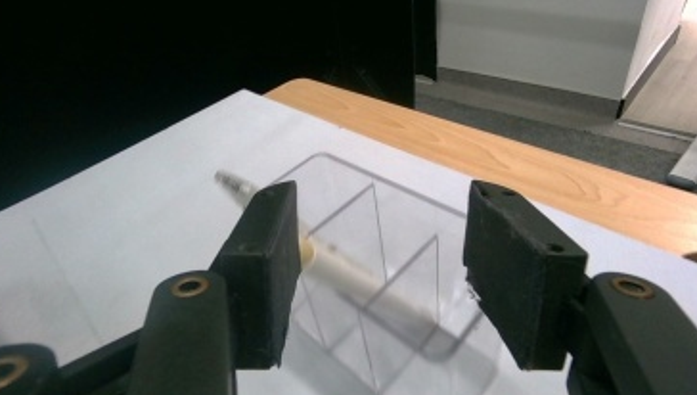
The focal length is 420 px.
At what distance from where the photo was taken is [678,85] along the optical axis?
1.579 meters

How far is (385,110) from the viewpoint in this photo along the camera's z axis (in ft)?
1.732

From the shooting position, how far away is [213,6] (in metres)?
1.004

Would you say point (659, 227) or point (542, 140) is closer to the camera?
point (659, 227)

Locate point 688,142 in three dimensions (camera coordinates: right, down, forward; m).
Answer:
(1.096, -0.177, 1.337)

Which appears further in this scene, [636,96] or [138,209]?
[636,96]

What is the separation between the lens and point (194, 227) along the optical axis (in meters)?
0.375

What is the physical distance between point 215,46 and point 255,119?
2.109 feet

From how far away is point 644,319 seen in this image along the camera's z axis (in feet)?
0.197

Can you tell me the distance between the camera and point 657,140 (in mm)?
1366

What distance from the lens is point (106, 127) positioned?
913 mm

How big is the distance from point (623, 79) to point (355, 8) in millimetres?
942

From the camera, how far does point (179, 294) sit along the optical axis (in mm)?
66

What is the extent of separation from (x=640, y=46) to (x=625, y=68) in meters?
0.081

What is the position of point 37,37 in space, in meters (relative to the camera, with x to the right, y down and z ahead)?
(-0.583, -0.300, 0.765)

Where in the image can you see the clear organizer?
(362, 192)

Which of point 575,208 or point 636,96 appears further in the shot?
point 636,96

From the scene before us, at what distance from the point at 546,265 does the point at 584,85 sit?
5.589ft
